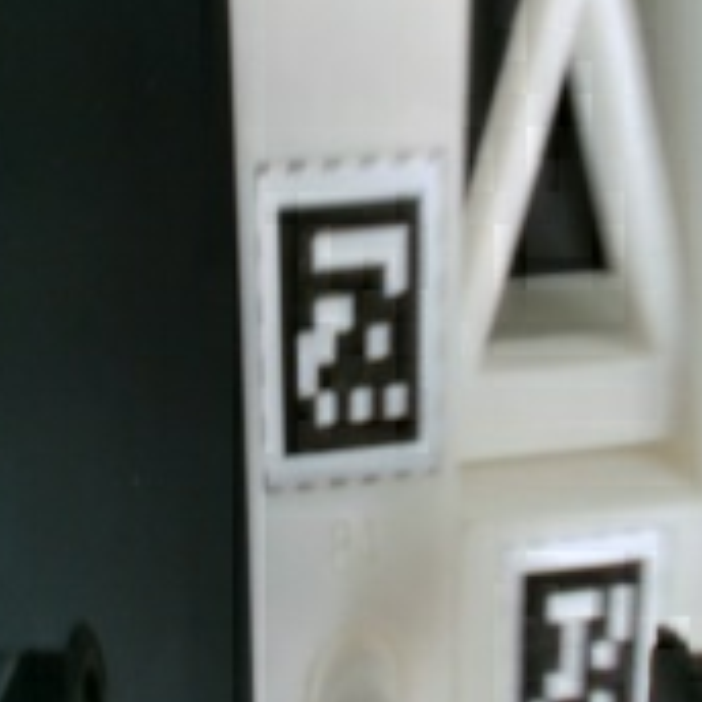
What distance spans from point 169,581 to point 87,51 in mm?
91

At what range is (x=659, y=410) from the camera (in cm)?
10.5

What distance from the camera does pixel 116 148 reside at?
7.07 inches

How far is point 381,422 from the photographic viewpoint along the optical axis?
93 millimetres

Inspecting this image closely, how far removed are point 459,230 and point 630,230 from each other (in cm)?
3.1

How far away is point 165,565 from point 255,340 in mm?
123

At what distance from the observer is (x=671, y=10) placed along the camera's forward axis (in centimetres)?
10.4

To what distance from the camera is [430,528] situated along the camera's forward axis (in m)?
0.10

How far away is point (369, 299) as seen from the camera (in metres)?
0.09

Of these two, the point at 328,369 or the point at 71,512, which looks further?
the point at 71,512

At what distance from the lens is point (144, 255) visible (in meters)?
0.18

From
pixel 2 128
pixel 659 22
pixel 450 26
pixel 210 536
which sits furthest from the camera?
pixel 210 536

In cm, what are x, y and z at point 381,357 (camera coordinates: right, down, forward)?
(0.4, 0.0, 9.1)

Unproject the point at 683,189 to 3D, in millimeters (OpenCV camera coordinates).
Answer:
(53, -14, 103)

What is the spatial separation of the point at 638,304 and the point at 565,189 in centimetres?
8.9

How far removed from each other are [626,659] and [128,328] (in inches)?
5.53

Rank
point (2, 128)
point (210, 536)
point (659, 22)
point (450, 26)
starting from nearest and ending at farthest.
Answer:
point (450, 26) < point (659, 22) < point (2, 128) < point (210, 536)

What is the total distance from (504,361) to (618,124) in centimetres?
2.6

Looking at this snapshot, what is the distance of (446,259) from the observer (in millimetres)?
90

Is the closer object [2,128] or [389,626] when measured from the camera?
[389,626]

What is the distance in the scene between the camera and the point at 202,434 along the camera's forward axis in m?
0.19

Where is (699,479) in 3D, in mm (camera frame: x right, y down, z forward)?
(55, 11, 103)

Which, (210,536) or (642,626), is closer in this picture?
(642,626)
